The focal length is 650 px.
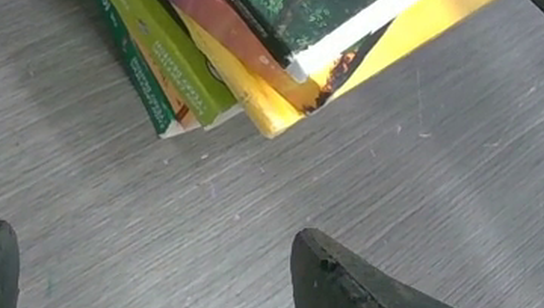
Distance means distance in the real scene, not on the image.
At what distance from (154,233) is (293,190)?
83 mm

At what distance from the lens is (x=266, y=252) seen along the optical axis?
1.121 ft

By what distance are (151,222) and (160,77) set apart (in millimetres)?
72

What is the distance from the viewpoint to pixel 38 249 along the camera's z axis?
29.3 centimetres

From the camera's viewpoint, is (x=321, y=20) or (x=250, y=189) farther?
(x=250, y=189)

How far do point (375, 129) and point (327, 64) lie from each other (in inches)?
6.66

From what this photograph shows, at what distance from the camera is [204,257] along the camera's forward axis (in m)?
0.33

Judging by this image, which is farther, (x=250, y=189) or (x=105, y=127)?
(x=250, y=189)

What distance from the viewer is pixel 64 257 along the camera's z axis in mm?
296

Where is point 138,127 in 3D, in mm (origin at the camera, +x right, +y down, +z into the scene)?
(-70, -14, 334)

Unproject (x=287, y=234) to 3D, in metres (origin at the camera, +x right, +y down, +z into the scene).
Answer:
(0.007, 0.043, 0.351)

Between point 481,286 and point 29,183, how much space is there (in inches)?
10.12

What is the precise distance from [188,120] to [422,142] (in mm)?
160

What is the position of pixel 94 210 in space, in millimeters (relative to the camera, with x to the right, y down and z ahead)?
(-87, 28, 310)

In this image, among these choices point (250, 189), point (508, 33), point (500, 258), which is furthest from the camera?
point (508, 33)

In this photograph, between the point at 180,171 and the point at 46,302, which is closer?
the point at 46,302

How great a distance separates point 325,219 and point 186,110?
104mm

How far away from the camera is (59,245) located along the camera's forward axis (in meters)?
0.30

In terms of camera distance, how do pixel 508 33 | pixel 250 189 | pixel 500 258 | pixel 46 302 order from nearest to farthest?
1. pixel 46 302
2. pixel 250 189
3. pixel 500 258
4. pixel 508 33

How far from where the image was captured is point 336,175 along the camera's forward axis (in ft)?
1.23

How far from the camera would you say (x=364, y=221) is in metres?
0.37

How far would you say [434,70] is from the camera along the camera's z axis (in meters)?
0.43

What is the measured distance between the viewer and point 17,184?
0.977 feet
